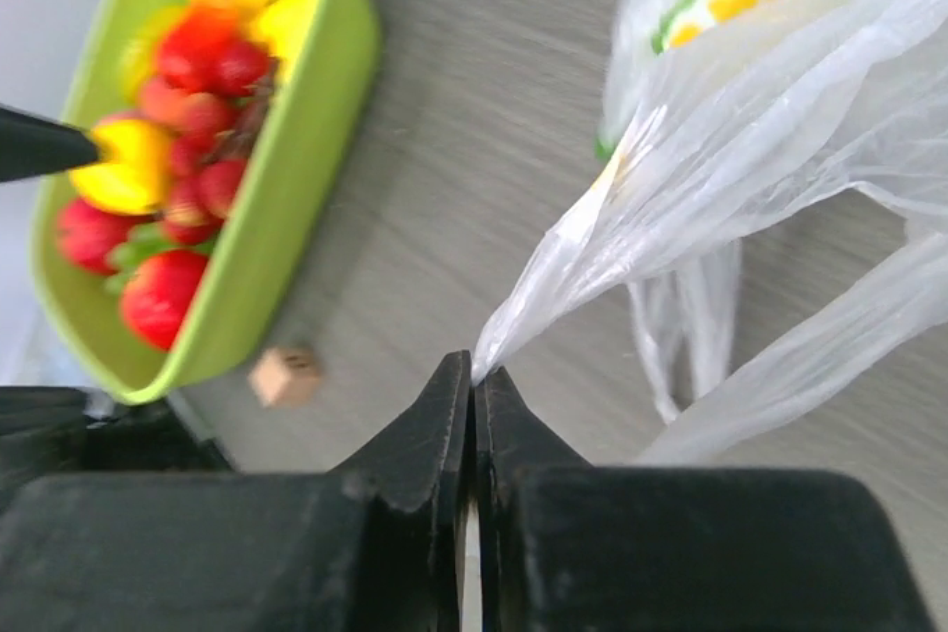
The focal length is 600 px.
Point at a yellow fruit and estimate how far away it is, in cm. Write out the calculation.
Position in the image: (121, 183)
Edge pixels: (117, 213), (125, 119)
Span in the image = √((125 - 117)² + (213 - 119)²) = 94 px
Physical span ≈ 7.1 cm
Depth = focal length × physical span / span in the image = 600 × 7.1 / 94 = 45.3 cm
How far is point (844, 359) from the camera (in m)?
0.254
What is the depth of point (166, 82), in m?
0.454
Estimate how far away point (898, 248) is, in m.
0.248
